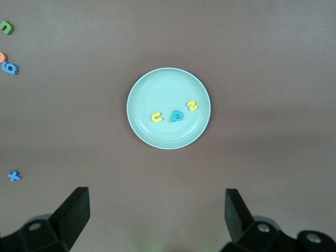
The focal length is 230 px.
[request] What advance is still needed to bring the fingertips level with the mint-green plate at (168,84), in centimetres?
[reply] Roughly 40.1 centimetres
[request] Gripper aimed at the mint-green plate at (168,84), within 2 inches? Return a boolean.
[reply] False
